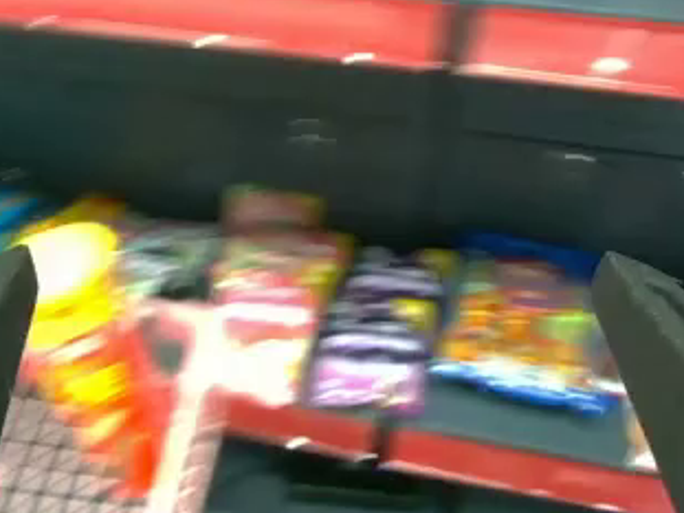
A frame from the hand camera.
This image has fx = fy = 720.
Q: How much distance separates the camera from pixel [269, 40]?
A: 484 millimeters
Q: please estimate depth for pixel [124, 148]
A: 922 millimeters
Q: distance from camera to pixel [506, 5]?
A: 454 millimeters
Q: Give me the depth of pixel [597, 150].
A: 828 millimeters
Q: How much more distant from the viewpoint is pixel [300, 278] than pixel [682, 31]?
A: 363 millimeters
